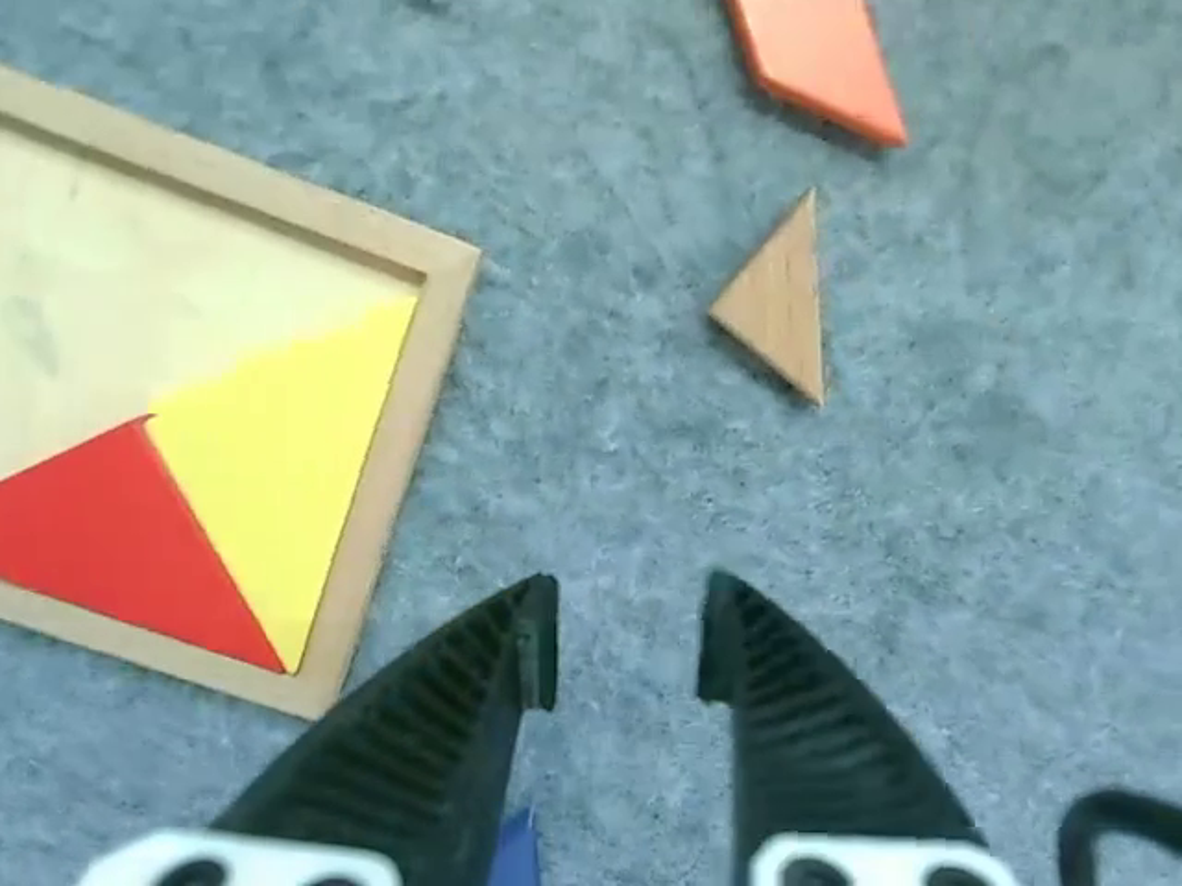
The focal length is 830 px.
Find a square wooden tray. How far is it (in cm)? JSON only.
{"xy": [390, 445], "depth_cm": 18.8}
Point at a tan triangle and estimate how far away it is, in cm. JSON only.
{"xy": [785, 298], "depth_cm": 18.3}
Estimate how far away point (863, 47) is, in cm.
17.5
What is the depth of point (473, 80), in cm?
18.4
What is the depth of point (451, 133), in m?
0.18
